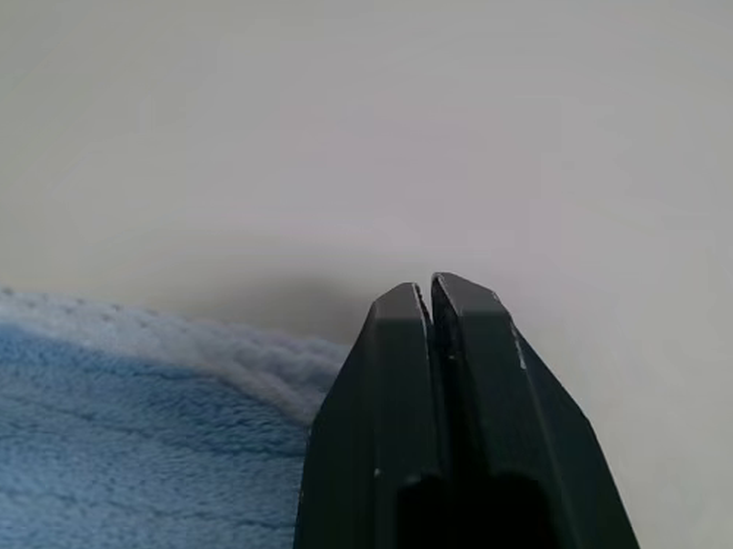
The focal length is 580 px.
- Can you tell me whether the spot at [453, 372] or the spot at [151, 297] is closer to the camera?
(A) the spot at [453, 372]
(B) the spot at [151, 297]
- (A) the spot at [453, 372]
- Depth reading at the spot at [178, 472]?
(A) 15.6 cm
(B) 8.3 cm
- (B) 8.3 cm
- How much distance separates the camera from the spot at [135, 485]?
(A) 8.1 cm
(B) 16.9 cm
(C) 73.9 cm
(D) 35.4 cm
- (A) 8.1 cm
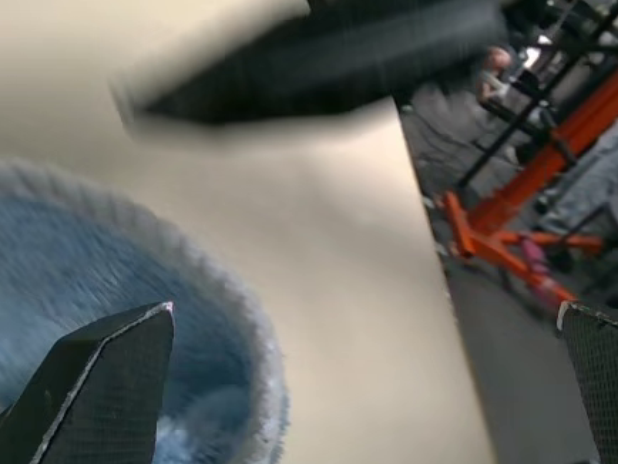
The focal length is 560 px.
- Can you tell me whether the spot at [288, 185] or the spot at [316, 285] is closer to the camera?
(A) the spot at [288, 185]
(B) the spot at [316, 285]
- (B) the spot at [316, 285]
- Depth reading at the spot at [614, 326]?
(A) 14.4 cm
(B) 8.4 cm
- (B) 8.4 cm
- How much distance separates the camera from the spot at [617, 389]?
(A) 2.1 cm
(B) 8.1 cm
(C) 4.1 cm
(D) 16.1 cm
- (B) 8.1 cm
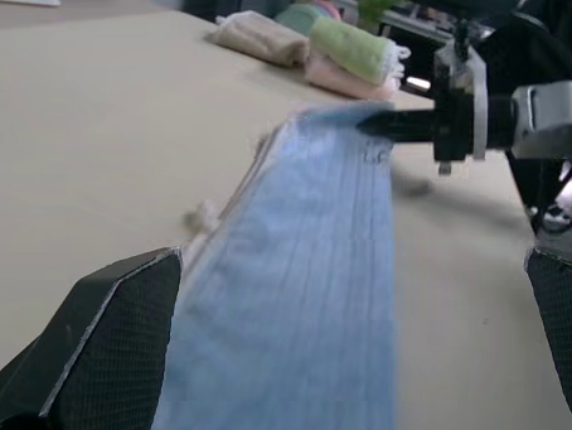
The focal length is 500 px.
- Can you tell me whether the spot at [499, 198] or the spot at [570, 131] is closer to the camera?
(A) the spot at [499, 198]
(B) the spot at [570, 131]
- (B) the spot at [570, 131]
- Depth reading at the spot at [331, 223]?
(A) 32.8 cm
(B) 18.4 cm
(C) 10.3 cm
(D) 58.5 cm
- (A) 32.8 cm
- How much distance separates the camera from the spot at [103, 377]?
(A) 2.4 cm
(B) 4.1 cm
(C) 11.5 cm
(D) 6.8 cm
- (D) 6.8 cm
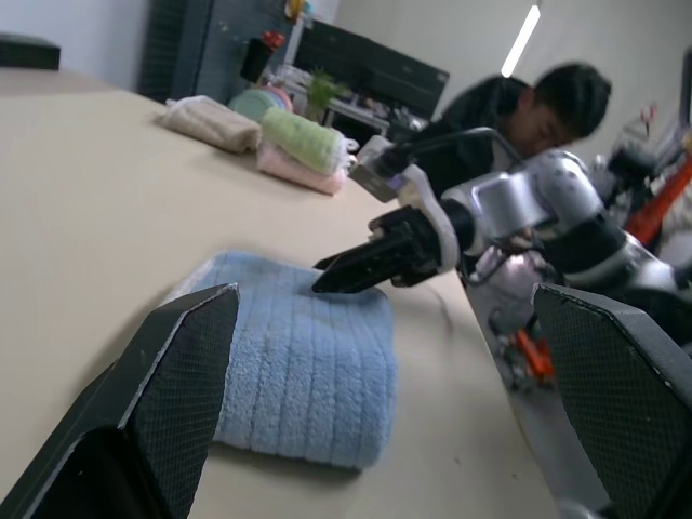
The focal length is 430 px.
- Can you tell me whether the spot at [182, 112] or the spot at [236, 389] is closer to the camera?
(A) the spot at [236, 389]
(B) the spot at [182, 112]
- (A) the spot at [236, 389]
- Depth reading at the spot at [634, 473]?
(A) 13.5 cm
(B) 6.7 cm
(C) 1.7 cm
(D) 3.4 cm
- (B) 6.7 cm
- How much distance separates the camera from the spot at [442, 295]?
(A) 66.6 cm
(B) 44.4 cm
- (B) 44.4 cm
